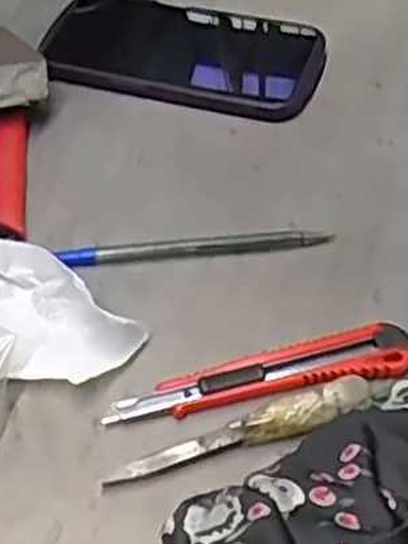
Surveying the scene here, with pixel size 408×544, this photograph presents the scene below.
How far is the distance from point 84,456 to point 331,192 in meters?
0.198

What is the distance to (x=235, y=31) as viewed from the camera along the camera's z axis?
1.641 feet

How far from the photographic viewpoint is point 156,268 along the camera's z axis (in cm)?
42.0

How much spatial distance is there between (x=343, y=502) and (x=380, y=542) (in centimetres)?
1.8

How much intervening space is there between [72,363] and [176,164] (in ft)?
0.475

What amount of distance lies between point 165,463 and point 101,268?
117mm

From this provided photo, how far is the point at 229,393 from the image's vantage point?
0.366m

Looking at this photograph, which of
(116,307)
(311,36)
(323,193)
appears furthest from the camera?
(311,36)

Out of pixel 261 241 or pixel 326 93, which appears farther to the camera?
pixel 326 93

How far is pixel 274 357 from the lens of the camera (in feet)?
1.230

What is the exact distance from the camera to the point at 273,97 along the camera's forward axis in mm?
480

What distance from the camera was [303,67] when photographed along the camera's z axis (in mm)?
491

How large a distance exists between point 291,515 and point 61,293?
0.177m

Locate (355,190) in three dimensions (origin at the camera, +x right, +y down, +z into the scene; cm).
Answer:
(8.1, -4.3, 45.3)

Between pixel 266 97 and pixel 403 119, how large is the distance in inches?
3.02

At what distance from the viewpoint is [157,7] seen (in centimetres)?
53.4

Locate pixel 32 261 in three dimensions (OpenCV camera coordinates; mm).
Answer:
(-84, -5, 408)

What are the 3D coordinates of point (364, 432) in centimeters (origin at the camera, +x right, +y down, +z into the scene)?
(5.6, 5.6, 29.1)

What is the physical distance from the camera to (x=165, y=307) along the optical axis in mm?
409

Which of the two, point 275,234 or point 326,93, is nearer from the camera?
point 275,234

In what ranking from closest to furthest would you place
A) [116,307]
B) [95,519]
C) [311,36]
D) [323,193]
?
[95,519] → [116,307] → [323,193] → [311,36]

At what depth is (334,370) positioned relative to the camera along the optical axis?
36.9cm

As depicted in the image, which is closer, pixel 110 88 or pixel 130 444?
pixel 130 444
